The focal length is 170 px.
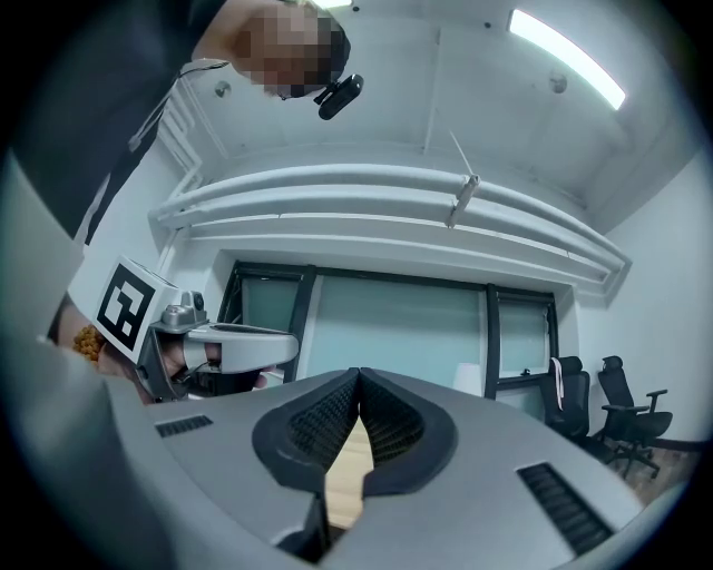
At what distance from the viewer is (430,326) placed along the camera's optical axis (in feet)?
4.37

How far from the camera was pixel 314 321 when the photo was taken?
144.6 cm

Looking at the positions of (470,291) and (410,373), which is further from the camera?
(470,291)

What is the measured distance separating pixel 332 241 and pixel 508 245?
4.579 ft

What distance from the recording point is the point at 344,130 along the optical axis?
1420 mm

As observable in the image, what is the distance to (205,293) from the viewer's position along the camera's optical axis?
125.9cm

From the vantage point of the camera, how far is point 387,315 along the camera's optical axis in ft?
4.60

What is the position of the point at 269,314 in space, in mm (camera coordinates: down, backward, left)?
(293, -1616, 925)

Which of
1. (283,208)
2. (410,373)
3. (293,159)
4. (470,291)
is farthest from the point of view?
(293,159)

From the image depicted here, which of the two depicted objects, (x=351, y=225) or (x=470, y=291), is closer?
(x=351, y=225)

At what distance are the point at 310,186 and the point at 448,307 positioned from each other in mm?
1438

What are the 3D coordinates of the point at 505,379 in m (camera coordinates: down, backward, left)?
(0.794, -1.057, -1.254)

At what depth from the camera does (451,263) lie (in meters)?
1.13

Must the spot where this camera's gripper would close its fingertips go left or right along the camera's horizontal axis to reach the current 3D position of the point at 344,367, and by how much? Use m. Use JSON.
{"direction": "left", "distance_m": 0.104}

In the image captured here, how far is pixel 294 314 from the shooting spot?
4.527 ft

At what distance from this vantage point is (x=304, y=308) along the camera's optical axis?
1400mm

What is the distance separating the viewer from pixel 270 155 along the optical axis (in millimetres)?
1648

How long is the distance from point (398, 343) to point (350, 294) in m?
0.59

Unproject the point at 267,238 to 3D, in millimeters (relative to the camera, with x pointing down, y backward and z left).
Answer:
(-415, -1339, 788)

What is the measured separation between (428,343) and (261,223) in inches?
68.71

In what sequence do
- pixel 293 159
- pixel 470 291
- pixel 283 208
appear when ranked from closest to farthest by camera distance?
1. pixel 283 208
2. pixel 470 291
3. pixel 293 159

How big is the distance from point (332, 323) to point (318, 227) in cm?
80.6

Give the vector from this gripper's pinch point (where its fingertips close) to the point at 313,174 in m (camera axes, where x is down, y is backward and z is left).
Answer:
(-0.671, -0.706, 0.239)

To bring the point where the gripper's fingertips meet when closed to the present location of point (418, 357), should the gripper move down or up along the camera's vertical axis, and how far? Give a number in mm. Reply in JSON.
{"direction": "down", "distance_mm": 530}

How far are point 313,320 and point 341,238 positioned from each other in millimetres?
740

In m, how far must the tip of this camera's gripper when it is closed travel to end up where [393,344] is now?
1.32
